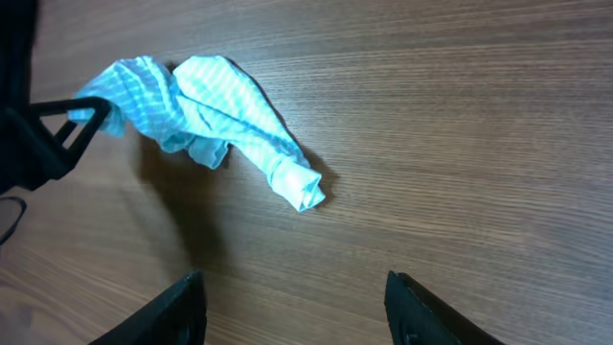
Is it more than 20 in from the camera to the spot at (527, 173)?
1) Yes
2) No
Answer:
2) No
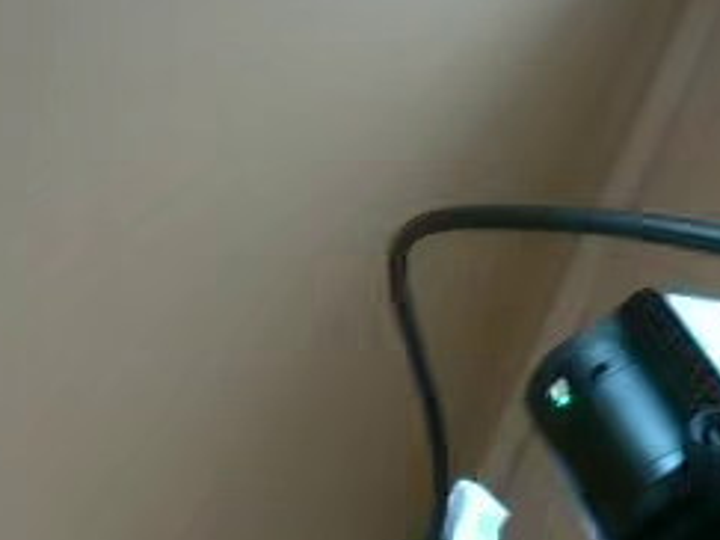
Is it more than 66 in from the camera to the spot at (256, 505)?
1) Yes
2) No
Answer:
2) No
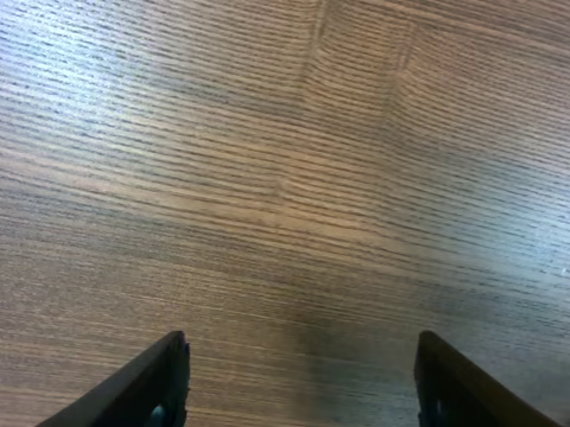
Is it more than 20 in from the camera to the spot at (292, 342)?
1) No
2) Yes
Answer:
1) No
